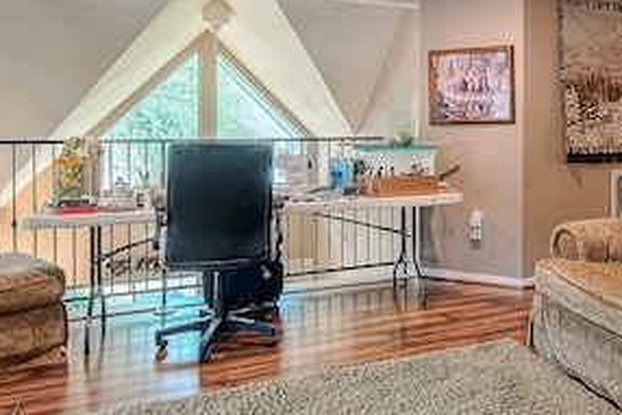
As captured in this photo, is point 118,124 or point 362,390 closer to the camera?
point 362,390

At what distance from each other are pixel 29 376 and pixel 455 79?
3185 mm

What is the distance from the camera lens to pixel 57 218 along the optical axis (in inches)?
134

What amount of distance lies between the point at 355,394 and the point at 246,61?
16.0ft

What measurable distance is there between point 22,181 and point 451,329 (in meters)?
4.54

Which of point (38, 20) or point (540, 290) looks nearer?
point (540, 290)

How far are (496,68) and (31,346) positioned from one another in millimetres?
3302

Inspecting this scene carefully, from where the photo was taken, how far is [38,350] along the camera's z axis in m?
3.28

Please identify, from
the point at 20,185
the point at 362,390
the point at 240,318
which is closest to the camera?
the point at 362,390

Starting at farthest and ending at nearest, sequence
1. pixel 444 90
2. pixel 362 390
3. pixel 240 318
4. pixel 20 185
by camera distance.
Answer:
pixel 20 185 > pixel 444 90 > pixel 240 318 > pixel 362 390

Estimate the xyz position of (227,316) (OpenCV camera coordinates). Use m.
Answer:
(-0.41, 0.57, 3.44)

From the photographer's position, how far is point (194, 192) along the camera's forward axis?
10.4ft

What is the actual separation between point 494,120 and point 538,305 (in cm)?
176

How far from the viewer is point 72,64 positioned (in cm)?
488

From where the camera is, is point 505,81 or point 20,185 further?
point 20,185

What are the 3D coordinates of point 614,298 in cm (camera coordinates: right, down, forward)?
(123, 37, 218)

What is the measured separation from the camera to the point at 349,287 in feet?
14.3

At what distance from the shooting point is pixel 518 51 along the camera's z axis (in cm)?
396

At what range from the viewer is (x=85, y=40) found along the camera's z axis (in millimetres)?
4767

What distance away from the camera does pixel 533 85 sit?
4.02m

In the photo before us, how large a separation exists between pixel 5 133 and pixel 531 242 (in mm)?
4216

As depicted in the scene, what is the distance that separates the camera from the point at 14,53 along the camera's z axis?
15.4 feet

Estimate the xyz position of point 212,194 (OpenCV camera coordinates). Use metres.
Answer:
(-0.48, -0.09, 3.18)
